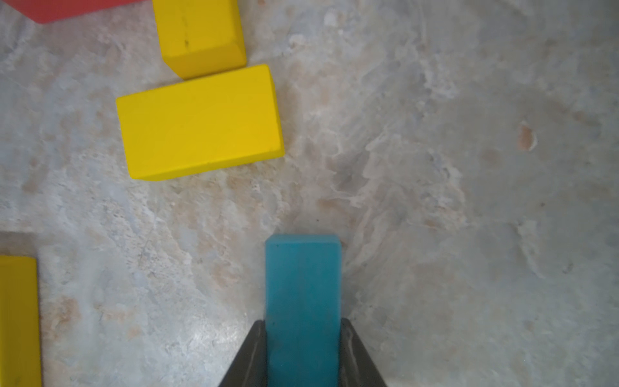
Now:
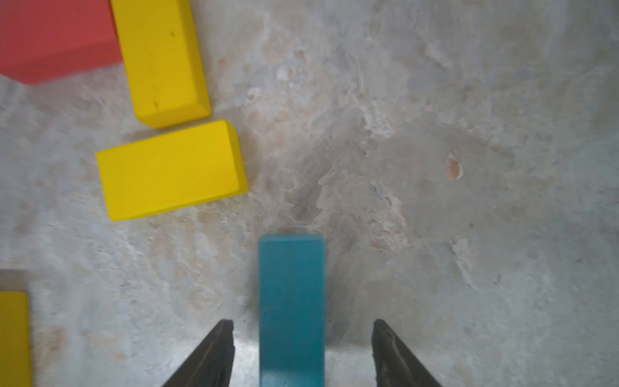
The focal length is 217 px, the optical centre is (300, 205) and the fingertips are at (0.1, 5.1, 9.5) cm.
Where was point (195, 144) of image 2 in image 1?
[231, 92]
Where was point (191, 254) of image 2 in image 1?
[217, 224]
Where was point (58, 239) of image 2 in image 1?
[70, 201]
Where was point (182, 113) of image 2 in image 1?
[216, 58]
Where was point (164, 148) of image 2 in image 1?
[194, 96]
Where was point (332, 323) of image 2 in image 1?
[373, 308]
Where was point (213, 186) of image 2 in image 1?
[250, 143]
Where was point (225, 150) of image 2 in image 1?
[266, 100]
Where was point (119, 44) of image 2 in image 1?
out of view
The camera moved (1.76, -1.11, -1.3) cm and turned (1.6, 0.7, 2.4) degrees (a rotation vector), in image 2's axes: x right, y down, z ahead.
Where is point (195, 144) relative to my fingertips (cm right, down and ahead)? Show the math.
In image 1: (231, 92)
Lens distortion: small
With the camera's turn undone = (231, 92) rotated by (-1.6, -0.7, -2.4) degrees = (225, 102)
Parallax in y = 102 − 144 = -42 px
Pixels from centre = 102 − 205 = -103 px
Depth = (focal length × move down − pixels from centre × move ahead) / parallax = (217 × (-1.11) − (-103) × (-1.3)) / (-42) = (-240.87 − 133.9) / (-42) = -374.77 / (-42) = 8.9 cm
Right of the camera ≈ -4.3 cm
Down from the camera ≈ -2.3 cm
From the fingertips = (right, down, depth) − fingertips = (-4.3, -2.3, 8.9) − (0.1, 5.1, 9.5) = (-4.4, -7.4, -0.6) cm
Would closing now pinch that exact spot? no
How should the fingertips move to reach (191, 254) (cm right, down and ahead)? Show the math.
In image 1: (217, 224)
Lens distortion: small
With the camera's turn undone = (217, 224) rotated by (-1.6, -0.7, -2.4) degrees = (215, 234)
Parallax in x = 215 − 191 = 24 px
Pixels from centre = 215 − 300 = -85 px
Depth = (focal length × move right − pixels from centre × move ahead) / parallax = (217 × 1.76 − (-85) × (-1.3)) / 24 = (381.92 − 110.5) / 24 = 271.42 / 24 = 11.3 cm
Right of the camera ≈ -5.7 cm
Down from the camera ≈ 2.4 cm
From the fingertips = (right, down, depth) − fingertips = (-5.7, 2.4, 11.3) − (0.1, 5.1, 9.5) = (-5.8, -2.7, 1.8) cm
Would closing now pinch that exact spot? no
